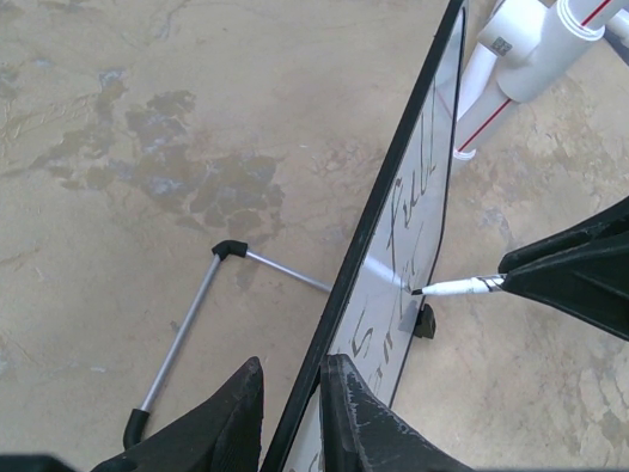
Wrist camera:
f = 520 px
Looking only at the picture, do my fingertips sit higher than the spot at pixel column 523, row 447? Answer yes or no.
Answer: Yes.
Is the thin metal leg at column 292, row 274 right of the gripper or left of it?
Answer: Left, judging by the image.
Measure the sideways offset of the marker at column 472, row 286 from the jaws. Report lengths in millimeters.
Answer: About 93 millimeters right.
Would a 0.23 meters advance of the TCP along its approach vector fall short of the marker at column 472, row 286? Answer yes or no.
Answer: no
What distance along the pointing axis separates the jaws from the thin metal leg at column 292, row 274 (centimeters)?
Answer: Around 17.6 centimeters forward.
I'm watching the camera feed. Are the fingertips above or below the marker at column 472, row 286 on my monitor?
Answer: In the frame, the fingertips are below the marker at column 472, row 286.
